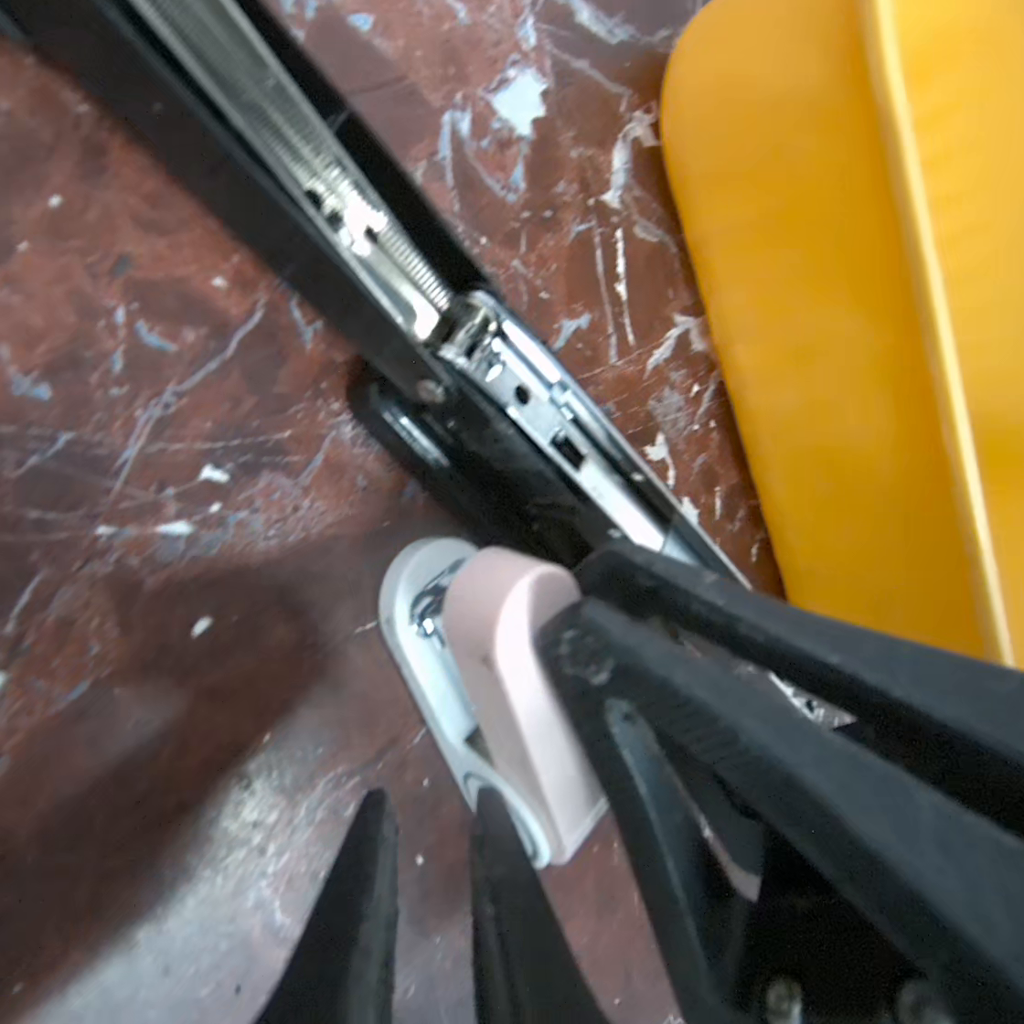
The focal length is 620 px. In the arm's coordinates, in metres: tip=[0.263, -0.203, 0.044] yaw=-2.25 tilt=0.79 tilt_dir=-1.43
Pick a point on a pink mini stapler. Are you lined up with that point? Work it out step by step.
Pink mini stapler: pixel (506, 687)
Where the gripper would land, going straight down: (323, 756)
Error right in the picture ≈ 0.016 m
Error up in the picture ≈ 0.017 m
Picture right, in the arm's axes = (cos(yaw), sin(yaw)) = (cos(-2.25), sin(-2.25)) = (-0.628, -0.778)
Picture up, in the arm's axes = (-sin(yaw), cos(yaw)) = (0.778, -0.628)
Move = error right * picture right + error up * picture up = 0.016 * (-0.628, -0.778) + 0.017 * (0.778, -0.628) = (0.003, -0.023) m
New position = tip + move = (0.263, -0.203) + (0.003, -0.023) = (0.266, -0.226) m
Distance to move = sqrt(0.003^2 + (-0.023)^2) = 0.023 m
Lined up (within 0.02 m)? 0.023 >= 0.02, so no
